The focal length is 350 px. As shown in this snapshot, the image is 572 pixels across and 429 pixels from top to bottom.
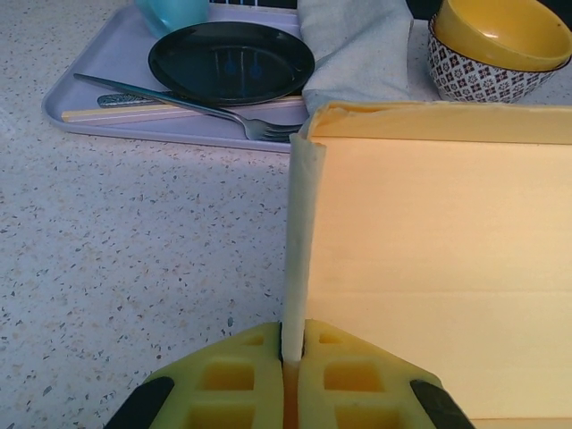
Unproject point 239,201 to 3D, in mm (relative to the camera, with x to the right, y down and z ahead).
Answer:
(-33, -9, 250)

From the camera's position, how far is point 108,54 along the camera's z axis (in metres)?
0.342

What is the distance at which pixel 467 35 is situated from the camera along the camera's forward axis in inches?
10.37

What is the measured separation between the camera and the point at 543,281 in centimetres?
11.9

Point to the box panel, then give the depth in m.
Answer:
(438,269), 0.115 m

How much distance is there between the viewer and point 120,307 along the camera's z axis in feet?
0.653

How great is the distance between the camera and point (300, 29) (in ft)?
1.235

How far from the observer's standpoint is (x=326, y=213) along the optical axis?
0.352ft

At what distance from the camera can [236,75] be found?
0.314 metres

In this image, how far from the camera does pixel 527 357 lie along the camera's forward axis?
0.123m

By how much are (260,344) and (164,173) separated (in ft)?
0.698

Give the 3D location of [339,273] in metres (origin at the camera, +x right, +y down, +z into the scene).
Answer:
(0.017, 0.019, 0.112)

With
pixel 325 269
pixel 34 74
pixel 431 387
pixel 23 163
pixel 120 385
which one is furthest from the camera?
pixel 34 74

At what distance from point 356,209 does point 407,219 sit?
0.69 inches

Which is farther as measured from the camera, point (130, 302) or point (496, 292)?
point (130, 302)

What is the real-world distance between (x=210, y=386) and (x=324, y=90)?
26.5cm

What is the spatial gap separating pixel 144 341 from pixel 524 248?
183 millimetres

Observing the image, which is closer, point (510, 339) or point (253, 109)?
point (510, 339)
